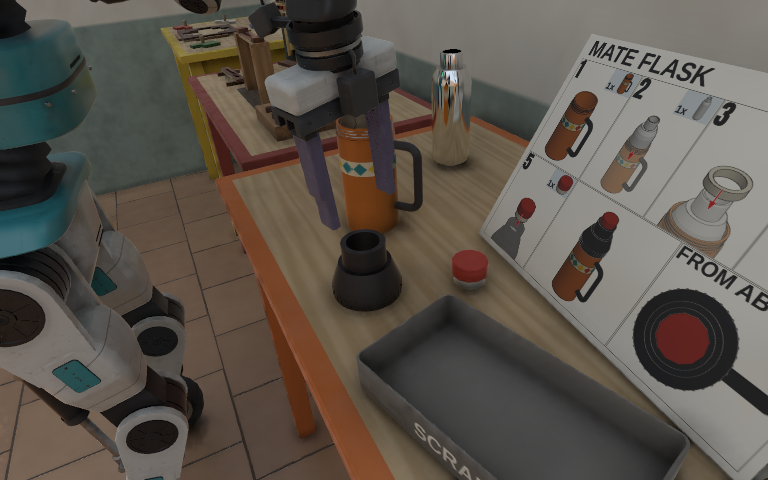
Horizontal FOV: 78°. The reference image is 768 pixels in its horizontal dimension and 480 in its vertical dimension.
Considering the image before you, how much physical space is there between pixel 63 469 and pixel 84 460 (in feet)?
0.169

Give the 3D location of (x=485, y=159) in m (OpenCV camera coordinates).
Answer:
(0.200, -0.159, 0.944)

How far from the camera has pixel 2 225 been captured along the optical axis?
0.651 metres

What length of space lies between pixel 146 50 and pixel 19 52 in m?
2.230

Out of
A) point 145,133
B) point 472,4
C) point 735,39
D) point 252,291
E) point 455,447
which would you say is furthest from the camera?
point 145,133

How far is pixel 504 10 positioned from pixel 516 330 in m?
0.732

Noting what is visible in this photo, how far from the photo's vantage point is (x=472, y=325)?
532mm

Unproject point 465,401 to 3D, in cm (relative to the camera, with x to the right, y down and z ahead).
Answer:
(8.0, 15.8, 46.8)

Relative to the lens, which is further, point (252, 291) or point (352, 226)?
point (252, 291)

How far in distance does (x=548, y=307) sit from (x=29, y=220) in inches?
27.57

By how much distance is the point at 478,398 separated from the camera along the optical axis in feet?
1.543

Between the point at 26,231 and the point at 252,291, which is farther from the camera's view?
the point at 252,291

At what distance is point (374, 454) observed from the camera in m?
0.432

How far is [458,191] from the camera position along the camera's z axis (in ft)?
2.756

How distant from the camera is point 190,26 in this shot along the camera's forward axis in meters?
2.307

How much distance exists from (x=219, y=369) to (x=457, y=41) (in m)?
1.225

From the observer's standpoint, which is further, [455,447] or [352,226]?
[352,226]

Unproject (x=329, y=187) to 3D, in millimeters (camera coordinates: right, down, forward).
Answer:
(-58, -56, 509)

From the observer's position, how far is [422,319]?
526 millimetres

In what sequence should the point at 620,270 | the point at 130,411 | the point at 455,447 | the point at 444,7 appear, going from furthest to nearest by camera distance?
the point at 444,7 > the point at 130,411 > the point at 620,270 > the point at 455,447

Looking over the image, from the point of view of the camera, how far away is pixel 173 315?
1.089 metres

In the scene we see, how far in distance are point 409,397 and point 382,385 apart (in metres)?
0.047

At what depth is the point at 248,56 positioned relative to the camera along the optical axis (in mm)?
1486
